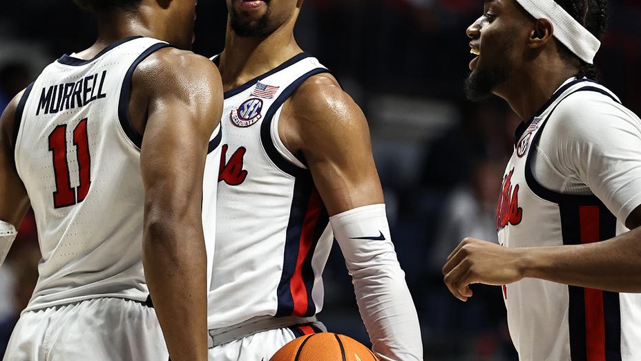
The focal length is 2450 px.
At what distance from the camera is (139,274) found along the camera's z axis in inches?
256

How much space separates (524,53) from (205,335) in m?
1.95

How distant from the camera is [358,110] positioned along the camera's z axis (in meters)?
7.60

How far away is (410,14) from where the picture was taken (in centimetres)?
2145

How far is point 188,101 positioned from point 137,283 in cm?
56

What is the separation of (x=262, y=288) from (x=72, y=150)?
38.9 inches

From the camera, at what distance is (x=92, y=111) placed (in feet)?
21.6

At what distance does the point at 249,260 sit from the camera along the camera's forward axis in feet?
24.5

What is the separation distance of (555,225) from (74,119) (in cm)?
140

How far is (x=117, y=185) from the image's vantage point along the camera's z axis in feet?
21.2

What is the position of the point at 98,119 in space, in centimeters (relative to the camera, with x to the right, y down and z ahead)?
(-59, -16, 656)

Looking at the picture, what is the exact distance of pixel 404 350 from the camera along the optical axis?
7.25 m

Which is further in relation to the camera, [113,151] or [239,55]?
[239,55]

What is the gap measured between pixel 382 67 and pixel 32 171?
1469cm

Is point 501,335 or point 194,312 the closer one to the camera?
point 194,312

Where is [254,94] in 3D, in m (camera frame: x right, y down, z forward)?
(-0.21, -0.27, 7.77)

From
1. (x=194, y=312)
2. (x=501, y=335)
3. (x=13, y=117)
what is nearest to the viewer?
(x=194, y=312)

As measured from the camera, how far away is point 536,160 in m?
7.11

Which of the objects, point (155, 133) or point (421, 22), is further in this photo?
point (421, 22)

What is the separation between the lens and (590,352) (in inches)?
274

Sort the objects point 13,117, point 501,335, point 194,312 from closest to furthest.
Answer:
1. point 194,312
2. point 13,117
3. point 501,335

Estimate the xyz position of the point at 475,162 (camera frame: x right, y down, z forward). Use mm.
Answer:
(1279, -151, 20288)

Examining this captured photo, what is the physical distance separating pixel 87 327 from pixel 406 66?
15.5 metres
